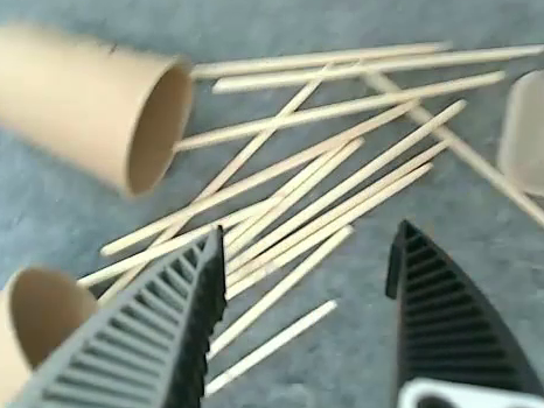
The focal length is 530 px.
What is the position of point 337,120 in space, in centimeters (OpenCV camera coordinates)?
(3.7, -4.6, 29.0)

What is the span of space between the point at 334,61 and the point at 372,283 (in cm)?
12.5

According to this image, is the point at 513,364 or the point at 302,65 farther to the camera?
the point at 302,65

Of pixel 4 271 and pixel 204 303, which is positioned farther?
pixel 4 271

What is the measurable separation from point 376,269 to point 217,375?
10.4 centimetres

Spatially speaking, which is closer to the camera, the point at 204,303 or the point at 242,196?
the point at 204,303

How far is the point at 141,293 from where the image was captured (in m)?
0.108

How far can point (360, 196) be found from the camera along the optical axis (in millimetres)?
288

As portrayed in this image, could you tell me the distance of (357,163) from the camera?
0.289 metres

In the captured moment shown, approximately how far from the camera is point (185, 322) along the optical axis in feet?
0.330

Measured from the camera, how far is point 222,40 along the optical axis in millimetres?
293

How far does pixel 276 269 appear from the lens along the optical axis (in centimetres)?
28.6

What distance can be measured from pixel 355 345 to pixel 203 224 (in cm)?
10.6

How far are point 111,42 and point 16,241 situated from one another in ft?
0.399

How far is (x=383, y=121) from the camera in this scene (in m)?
0.289

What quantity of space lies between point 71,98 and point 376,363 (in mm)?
205

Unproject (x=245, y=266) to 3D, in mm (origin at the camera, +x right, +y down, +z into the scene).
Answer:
(-14, 34, 286)

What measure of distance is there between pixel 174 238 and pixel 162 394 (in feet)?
0.691

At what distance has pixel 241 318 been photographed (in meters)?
0.290

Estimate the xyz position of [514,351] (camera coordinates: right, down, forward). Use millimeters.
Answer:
(41, 25, 89)

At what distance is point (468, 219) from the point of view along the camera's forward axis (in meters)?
0.288
